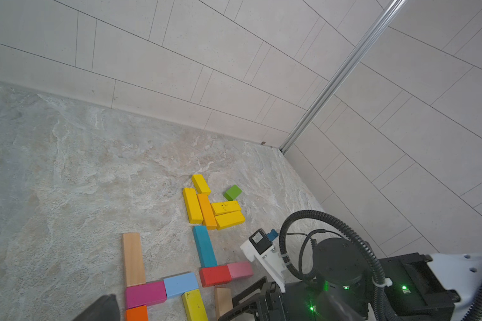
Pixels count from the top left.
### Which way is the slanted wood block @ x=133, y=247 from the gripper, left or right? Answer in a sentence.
To bring the tool in line with the slanted wood block @ x=133, y=247, nudge it left.

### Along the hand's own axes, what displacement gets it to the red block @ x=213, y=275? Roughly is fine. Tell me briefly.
You'd move 1cm left, 24cm down and 22cm forward.

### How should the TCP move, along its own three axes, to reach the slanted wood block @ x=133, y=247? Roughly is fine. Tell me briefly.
The gripper should go 15cm left, 17cm down and 22cm forward.

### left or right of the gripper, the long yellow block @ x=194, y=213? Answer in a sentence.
Relative to the gripper, the long yellow block @ x=194, y=213 is on the left.

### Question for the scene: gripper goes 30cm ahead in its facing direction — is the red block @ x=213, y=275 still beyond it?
Nope

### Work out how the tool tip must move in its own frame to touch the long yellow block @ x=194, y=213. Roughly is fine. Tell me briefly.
Move the gripper 6cm left, 19cm down and 34cm forward.

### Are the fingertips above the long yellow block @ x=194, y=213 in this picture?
Nope.

